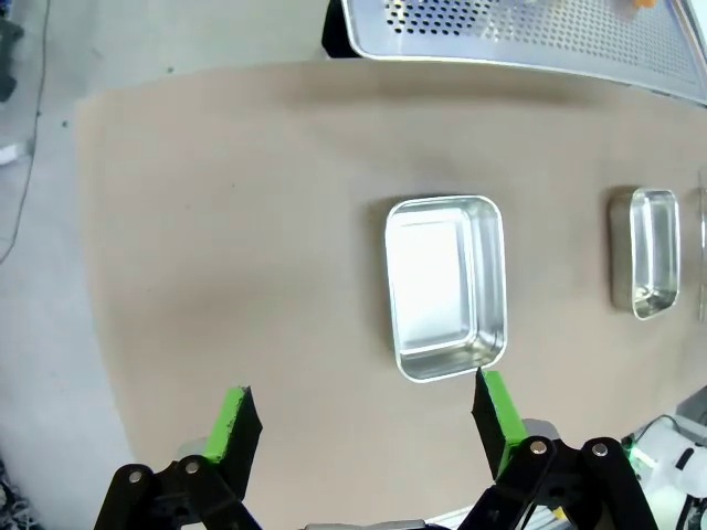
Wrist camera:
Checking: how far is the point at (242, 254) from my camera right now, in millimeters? 400 millimetres.
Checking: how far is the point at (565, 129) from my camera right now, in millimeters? 467 millimetres.
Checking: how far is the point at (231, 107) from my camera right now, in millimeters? 381 millimetres.
